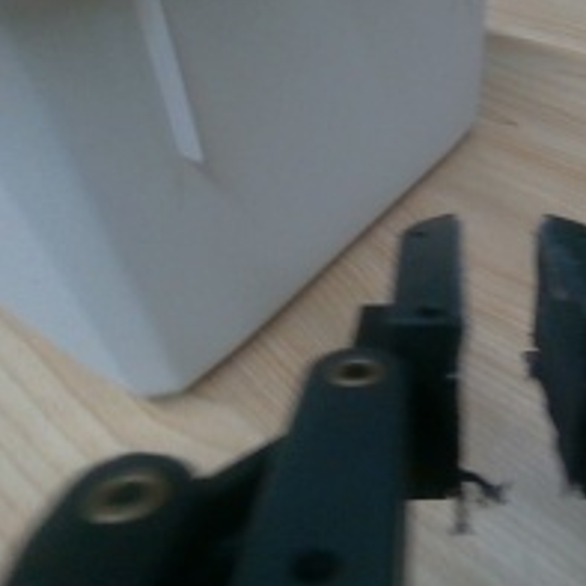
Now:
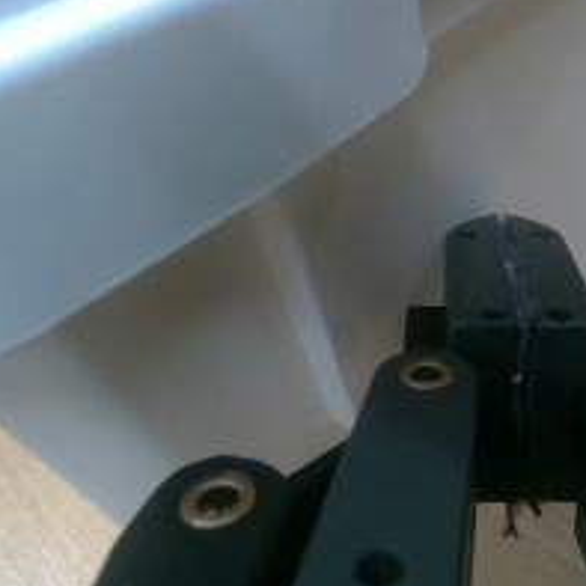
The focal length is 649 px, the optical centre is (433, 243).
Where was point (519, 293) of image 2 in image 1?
on the gripper
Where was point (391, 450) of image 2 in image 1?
on the gripper
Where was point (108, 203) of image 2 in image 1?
out of view
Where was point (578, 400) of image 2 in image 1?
on the gripper
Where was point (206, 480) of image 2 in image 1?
on the gripper
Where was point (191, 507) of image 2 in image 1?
on the gripper
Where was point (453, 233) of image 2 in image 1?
moved
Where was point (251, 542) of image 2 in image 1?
on the gripper
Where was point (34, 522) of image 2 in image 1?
out of view
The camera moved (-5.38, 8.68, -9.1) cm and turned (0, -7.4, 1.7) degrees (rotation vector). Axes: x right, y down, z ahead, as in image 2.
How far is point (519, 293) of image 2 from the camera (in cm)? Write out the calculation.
Match in image 1: it moves with the camera, so can't triangulate
Depth by eye ≈ 8.2 cm
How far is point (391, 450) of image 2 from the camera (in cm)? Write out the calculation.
Match in image 1: it moves with the camera, so can't triangulate
Depth by eye ≈ 6.0 cm
